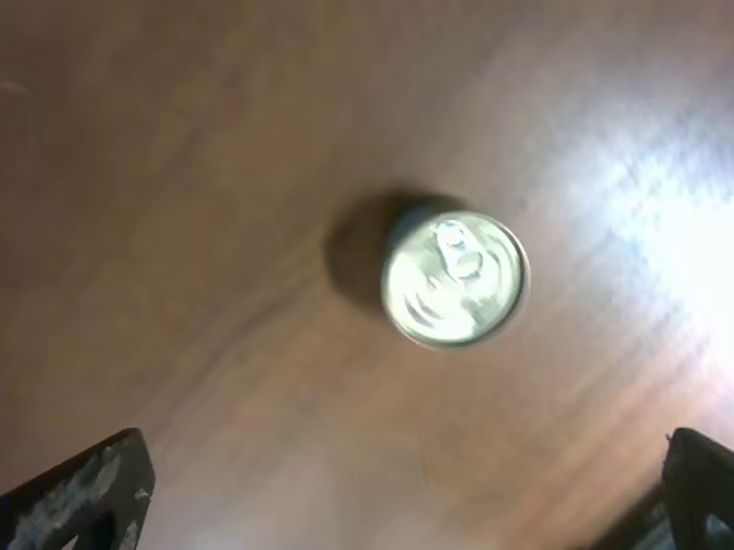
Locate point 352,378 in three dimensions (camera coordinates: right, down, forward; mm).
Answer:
(-8, 63, 304)

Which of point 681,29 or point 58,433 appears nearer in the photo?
point 681,29

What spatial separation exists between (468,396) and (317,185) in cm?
16.5

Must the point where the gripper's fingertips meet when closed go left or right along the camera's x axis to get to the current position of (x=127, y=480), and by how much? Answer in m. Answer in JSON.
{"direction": "left", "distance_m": 0.048}

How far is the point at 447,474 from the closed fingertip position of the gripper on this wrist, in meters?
0.27

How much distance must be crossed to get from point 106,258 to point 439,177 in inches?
7.01

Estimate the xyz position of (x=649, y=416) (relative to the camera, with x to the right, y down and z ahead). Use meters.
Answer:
(0.202, 0.101, 0.337)

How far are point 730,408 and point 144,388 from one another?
1.310 feet

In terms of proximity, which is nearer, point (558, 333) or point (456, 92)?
point (456, 92)

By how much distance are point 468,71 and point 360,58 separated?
5.5 centimetres

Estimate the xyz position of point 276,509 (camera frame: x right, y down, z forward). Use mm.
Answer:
(-60, 156, 336)

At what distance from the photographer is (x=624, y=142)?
264 mm

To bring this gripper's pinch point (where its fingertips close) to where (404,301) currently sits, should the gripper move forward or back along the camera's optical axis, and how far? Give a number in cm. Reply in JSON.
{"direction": "forward", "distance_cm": 15.7}

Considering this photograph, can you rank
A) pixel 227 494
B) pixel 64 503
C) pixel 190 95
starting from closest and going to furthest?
pixel 64 503 < pixel 190 95 < pixel 227 494

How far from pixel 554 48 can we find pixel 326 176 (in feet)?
0.44

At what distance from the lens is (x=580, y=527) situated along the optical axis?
0.37m

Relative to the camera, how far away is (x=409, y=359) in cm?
30.3

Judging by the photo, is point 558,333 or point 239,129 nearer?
point 239,129

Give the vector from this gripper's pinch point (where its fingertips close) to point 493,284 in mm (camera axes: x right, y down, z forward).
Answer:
(58, -29, 160)

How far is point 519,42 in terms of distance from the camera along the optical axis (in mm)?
242

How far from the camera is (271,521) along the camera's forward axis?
1.113 ft

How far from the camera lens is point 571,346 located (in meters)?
0.31

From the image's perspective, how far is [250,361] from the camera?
0.966 ft

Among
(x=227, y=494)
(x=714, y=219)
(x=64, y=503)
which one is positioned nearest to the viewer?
(x=64, y=503)

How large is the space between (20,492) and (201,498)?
28.5 centimetres

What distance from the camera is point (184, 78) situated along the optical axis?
239 millimetres

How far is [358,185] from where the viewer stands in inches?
10.33
